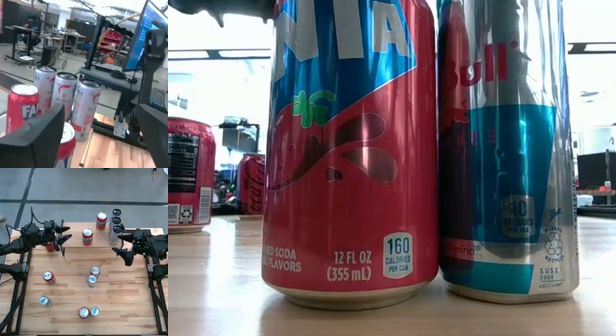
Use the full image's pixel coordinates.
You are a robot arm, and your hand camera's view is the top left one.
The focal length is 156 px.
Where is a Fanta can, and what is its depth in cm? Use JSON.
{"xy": [22, 110], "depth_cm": 31.7}
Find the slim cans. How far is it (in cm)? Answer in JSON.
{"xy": [64, 93], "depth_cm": 37.8}
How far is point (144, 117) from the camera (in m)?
0.094
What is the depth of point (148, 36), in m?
0.373
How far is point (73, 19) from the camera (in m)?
5.347
